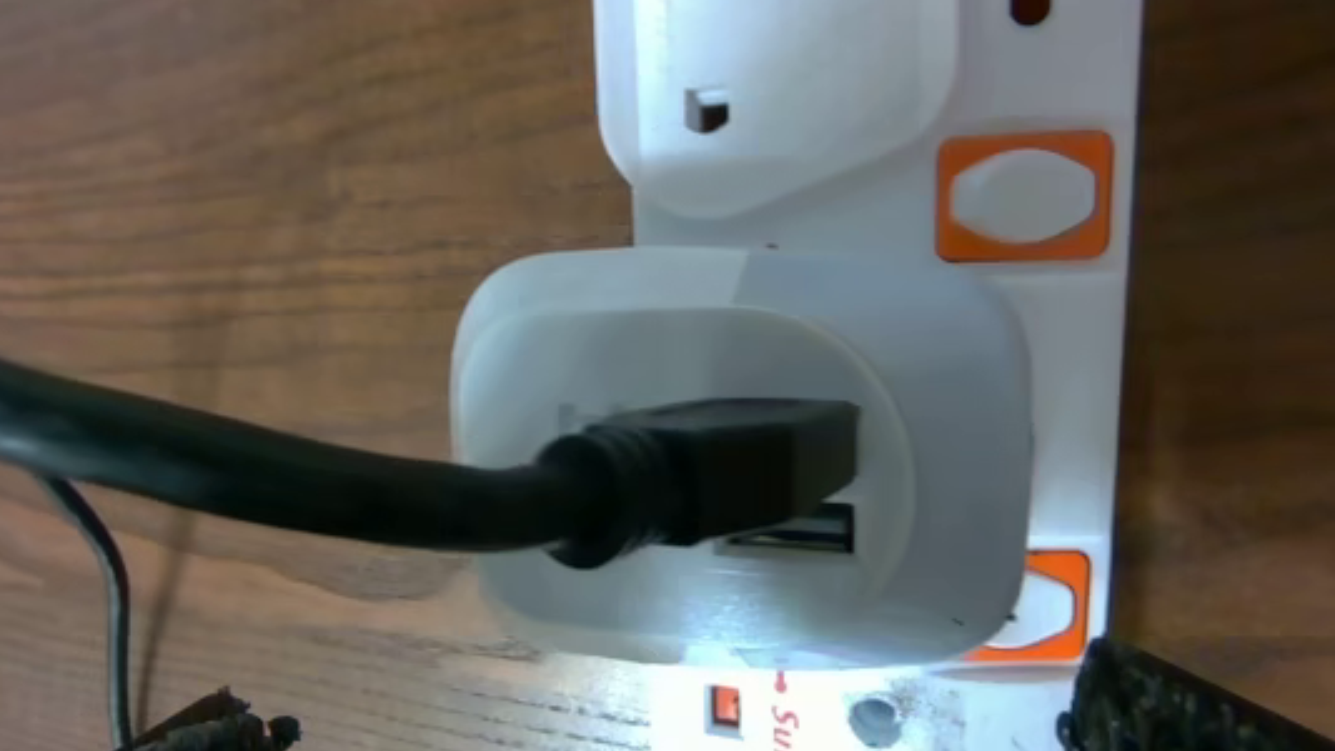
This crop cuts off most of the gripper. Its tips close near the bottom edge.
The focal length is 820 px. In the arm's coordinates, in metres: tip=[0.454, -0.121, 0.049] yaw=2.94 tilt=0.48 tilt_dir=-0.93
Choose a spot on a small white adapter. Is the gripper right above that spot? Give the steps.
Small white adapter: at (614, 331)
Where the gripper would land: (750, 598)
Offset right in the picture ≈ -0.001 m
Offset up in the picture ≈ 0.048 m
Picture right, in the arm's axes = (cos(yaw), sin(yaw)) = (cos(2.94), sin(2.94)) = (-0.980, 0.200)
Picture up, in the arm's axes = (-sin(yaw), cos(yaw)) = (-0.200, -0.980)
Move = offset right × picture right + offset up × picture up = -0.001 × (-0.980, 0.200) + 0.048 × (-0.200, -0.980) = (-0.009, -0.047) m
New position = tip + move = (0.454, -0.121) + (-0.009, -0.047) = (0.445, -0.168) m
Length of the move = √((-0.009)² + (-0.047)²) = 0.048 m
Lined up (within 0.02 m)? 0.048 ≥ 0.02, so no
